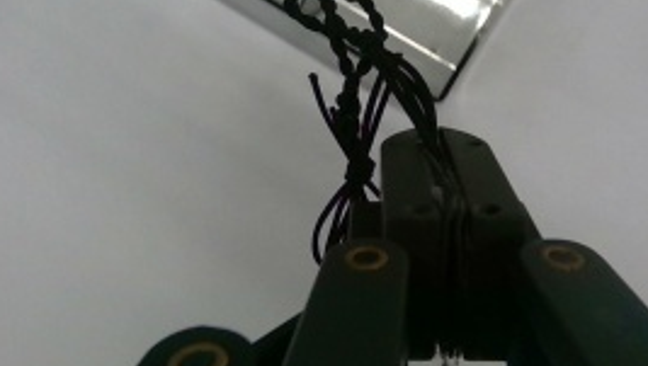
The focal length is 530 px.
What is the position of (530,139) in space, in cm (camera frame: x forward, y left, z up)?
(19.5, -8.0, 1.7)

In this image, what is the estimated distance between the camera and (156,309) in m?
0.246

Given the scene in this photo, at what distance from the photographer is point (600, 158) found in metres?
0.189

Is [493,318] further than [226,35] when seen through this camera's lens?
No

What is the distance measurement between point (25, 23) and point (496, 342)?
247 millimetres

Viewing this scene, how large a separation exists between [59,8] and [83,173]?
0.073 meters

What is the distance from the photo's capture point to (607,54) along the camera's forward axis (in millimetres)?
184

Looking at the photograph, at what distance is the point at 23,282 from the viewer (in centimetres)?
26.1

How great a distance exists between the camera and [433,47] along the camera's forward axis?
0.199 meters

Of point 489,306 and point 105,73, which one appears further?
point 105,73

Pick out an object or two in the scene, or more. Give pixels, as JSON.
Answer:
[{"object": "black cord", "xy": [357, 83]}]

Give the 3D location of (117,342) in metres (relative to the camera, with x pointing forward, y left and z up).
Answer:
(0.253, 0.091, -0.071)

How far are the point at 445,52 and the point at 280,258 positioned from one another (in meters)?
0.108

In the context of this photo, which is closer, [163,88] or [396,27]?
[396,27]

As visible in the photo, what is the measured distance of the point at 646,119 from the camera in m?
0.183

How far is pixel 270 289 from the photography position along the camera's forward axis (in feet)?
0.756

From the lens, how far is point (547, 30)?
188 mm

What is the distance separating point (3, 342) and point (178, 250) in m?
0.099
